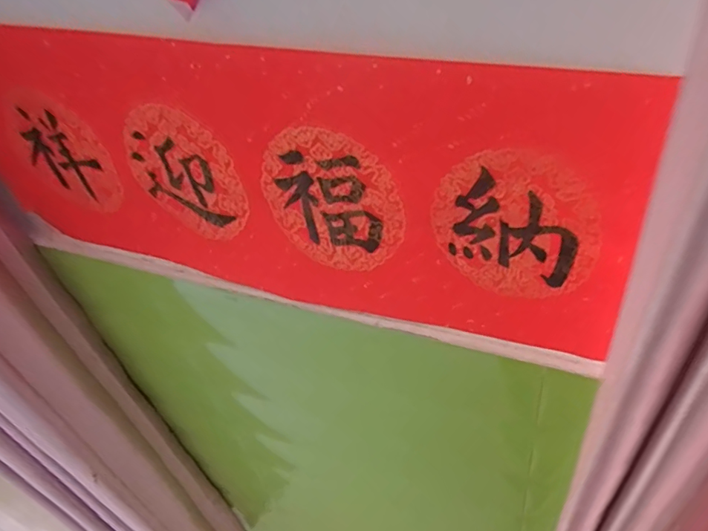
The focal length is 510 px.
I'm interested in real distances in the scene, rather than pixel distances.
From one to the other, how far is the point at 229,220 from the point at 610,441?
1.293ft

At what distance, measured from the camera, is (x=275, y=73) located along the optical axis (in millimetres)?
373

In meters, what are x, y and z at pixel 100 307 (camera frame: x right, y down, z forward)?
(-0.309, 0.058, 0.708)

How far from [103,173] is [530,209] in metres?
0.387

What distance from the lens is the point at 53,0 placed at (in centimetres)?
59.0

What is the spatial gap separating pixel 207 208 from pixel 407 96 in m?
0.233

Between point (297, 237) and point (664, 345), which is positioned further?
point (297, 237)

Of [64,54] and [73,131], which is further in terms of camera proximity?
[73,131]

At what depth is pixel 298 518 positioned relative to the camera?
1579 millimetres

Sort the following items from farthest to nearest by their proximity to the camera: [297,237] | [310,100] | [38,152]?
[38,152] → [297,237] → [310,100]

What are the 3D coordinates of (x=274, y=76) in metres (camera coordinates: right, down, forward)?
(-0.048, -0.124, 0.374)

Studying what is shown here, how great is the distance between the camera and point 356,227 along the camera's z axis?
0.427 metres

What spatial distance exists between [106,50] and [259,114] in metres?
0.119

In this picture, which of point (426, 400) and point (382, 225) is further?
point (426, 400)

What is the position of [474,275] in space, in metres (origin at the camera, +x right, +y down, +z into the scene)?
(0.099, 0.008, 0.406)

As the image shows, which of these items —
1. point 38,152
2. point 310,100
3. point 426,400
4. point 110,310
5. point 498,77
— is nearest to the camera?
point 498,77

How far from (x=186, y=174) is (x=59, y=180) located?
162 mm

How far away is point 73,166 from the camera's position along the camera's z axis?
1.749ft

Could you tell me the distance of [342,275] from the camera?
462 millimetres

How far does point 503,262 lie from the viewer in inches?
15.01

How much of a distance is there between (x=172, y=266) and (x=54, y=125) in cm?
15.9

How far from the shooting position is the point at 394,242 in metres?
0.420

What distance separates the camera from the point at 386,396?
1.551 m
